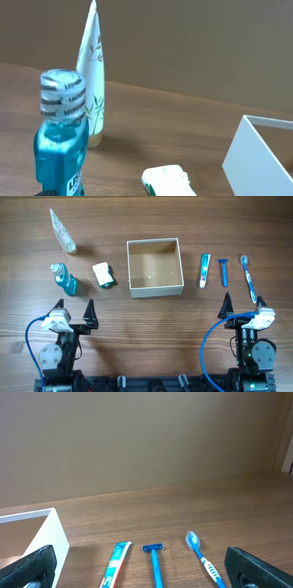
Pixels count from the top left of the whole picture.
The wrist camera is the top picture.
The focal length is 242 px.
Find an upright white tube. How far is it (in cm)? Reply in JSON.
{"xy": [92, 71], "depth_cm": 32.0}
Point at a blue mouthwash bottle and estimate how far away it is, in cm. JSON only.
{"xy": [59, 157], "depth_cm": 17.3}
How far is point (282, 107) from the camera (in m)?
0.683
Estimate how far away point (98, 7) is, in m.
0.508
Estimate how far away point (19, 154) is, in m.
0.332
